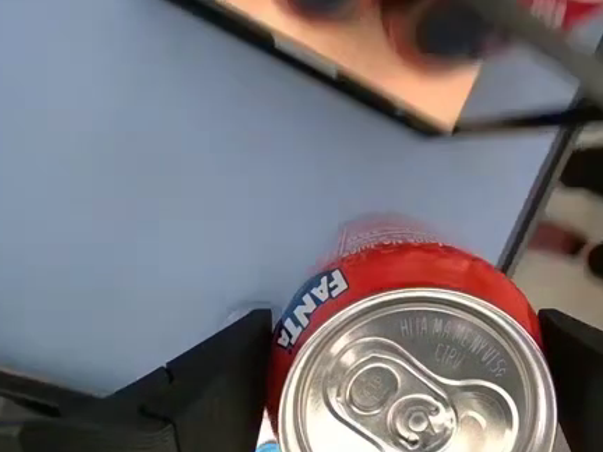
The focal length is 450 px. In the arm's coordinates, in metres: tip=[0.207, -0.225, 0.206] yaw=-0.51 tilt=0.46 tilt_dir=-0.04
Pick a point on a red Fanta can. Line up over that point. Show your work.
Red Fanta can: at (409, 381)
Where the gripper would land: (405, 331)
Offset right in the image: about -0.007 m
Offset up in the image: about -0.006 m
Image right, in the arm's axes = (cos(yaw), sin(yaw)) = (cos(-0.51), sin(-0.51)) = (0.873, -0.488)
Image up, in the arm's axes = (-sin(yaw), cos(yaw)) = (0.488, 0.873)
Move = offset right * image right + offset up * image up = -0.007 * (0.873, -0.488) + (-0.006) * (0.488, 0.873) = (-0.009, -0.002) m
New position = tip + move = (0.207, -0.225) + (-0.009, -0.002) = (0.198, -0.227) m
Length of the move = sqrt((-0.009)^2 + (-0.002)^2) = 0.009 m
Lined up to begin with (within 0.02 m)? 0.009 < 0.02, so yes
